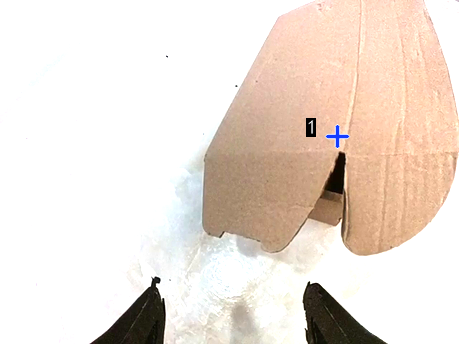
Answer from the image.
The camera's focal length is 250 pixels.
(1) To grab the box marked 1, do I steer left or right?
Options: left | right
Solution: right
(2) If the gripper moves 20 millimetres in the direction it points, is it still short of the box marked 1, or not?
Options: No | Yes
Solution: Yes
